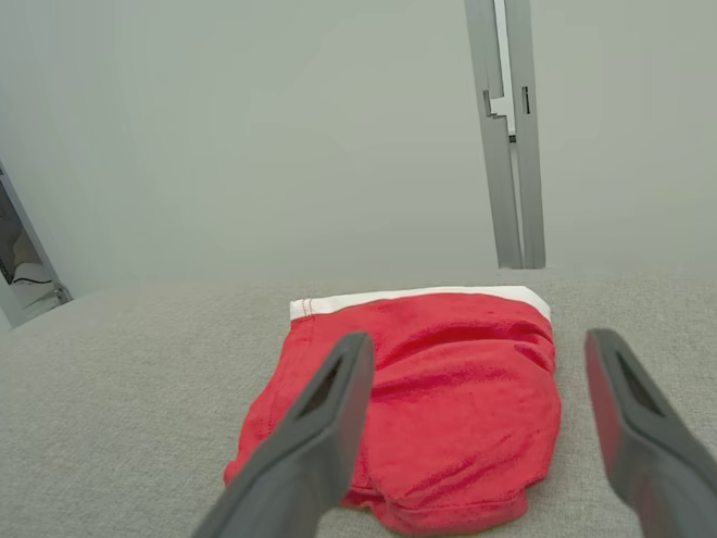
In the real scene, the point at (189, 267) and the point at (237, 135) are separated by 31.1 cm, point to point.
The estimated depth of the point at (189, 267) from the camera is 111.8 cm.
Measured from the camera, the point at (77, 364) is 50.9 cm away.
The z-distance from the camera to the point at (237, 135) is 93.6 cm.
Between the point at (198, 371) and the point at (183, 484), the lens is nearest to the point at (183, 484).
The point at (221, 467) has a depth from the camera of 32.4 cm.
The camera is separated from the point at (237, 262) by 105.4 cm.
